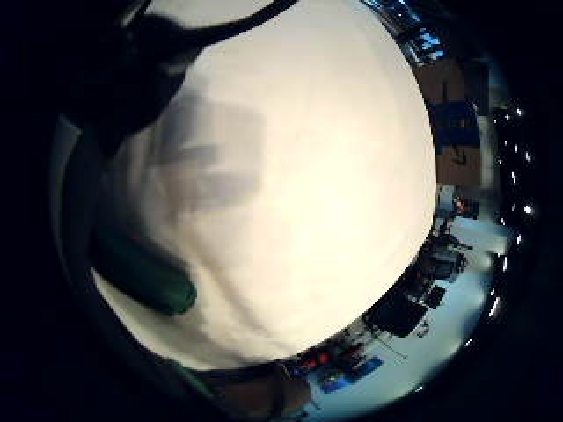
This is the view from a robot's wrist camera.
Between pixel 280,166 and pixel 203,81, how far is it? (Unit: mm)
113 mm
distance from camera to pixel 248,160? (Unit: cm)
12 cm
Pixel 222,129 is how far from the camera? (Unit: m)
0.11 m
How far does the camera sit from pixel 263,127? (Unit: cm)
12 cm
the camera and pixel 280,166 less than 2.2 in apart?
no
